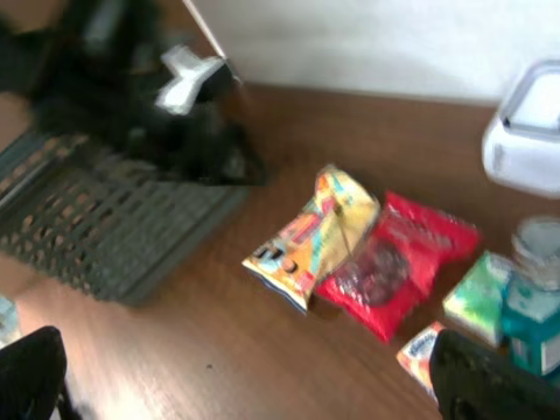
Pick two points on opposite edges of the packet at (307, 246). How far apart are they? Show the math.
Real size ≈ 17.5 cm
Edges: (272, 288), (359, 185)
Size in pixels = sqrt((359 - 272)^2 + (288 - 185)^2) = 135 px
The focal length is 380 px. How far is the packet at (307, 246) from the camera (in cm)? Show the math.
Distance = focal length * real size / size in pixels = 380 * 17.5 / 135 = 49.3 cm
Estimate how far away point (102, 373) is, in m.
0.580
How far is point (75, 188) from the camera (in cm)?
52.1
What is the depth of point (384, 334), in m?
0.387
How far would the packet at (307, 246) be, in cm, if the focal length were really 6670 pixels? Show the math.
Distance = focal length * real size / size in pixels = 6670 * 17.5 / 135 = 864.6 cm
